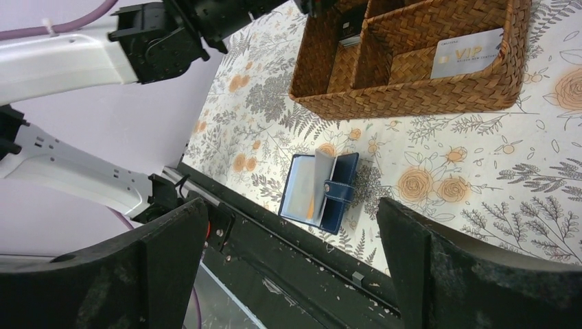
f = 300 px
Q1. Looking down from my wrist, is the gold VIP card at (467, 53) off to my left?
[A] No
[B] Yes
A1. A

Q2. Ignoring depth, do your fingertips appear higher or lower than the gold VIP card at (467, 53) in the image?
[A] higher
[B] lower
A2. B

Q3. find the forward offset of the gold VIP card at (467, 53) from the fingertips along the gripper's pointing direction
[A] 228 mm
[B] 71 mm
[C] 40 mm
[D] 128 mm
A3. A

